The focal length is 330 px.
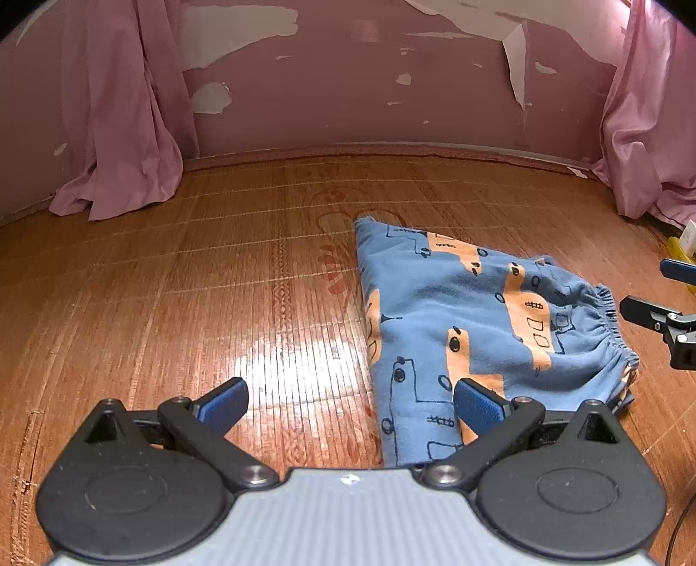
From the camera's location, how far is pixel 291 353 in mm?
211

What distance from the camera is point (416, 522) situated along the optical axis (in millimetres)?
49

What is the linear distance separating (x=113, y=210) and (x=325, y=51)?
0.416 metres

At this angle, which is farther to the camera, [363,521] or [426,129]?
[426,129]

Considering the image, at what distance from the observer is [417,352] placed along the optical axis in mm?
167

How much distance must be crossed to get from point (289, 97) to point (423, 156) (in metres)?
0.255

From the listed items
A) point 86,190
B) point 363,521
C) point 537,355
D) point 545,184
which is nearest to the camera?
point 363,521

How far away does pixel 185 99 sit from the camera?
39.4 centimetres

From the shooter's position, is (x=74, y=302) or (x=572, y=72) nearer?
(x=74, y=302)

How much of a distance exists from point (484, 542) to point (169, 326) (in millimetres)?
238

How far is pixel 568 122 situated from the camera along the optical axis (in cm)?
56.7

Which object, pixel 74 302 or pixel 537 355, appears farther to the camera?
pixel 74 302

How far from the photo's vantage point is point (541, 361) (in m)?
0.174

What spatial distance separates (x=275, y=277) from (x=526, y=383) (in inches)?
8.08

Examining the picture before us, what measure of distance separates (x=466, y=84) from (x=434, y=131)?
123 millimetres

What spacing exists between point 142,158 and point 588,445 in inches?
21.87

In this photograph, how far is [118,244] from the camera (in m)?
0.292

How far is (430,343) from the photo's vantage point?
0.172 m

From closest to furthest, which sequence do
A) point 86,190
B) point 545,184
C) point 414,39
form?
point 86,190
point 414,39
point 545,184

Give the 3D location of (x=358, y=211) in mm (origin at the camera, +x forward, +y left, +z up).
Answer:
(357, -7, 103)

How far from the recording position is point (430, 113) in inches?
21.13

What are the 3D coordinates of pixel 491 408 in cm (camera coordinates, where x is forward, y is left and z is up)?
(9.7, -4.6, -3.5)

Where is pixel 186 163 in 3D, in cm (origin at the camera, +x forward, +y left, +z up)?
(44.9, 27.2, 22.9)
